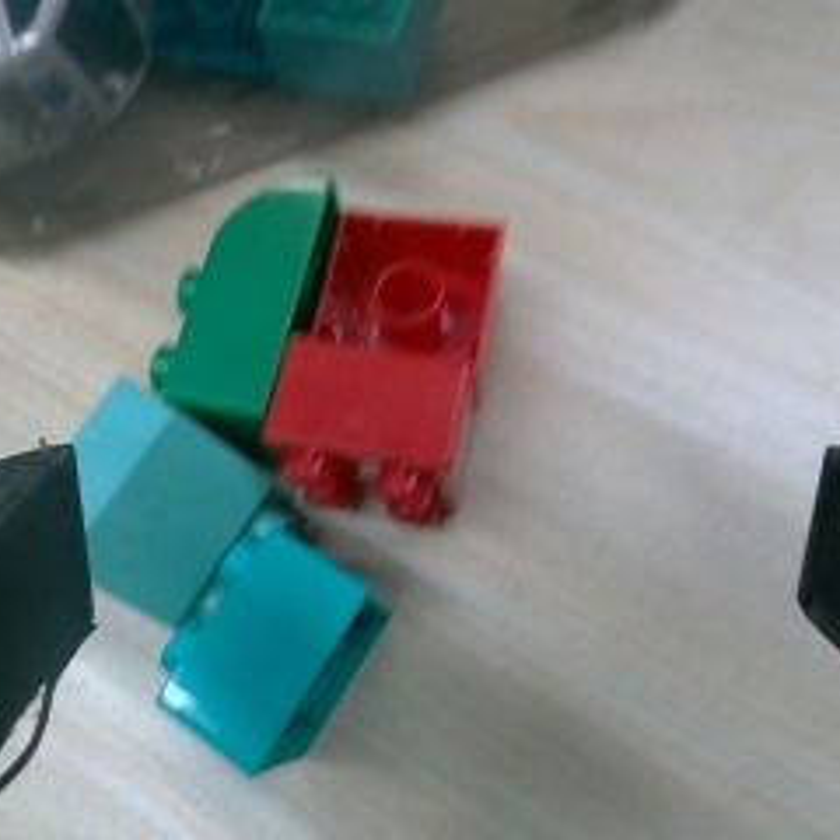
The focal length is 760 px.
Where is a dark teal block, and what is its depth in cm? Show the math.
Location: (260, 656)
Opposite edges: (207, 740), (331, 561)
Span in the image = √((331 − 207)² + (740 − 561)²) = 218 px
Real span ≈ 3.1 cm
Depth = focal length × real span / span in the image = 760 × 3.1 / 218 = 10.8 cm
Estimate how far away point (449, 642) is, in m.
0.140
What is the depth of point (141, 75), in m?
0.181
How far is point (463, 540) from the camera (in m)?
0.146
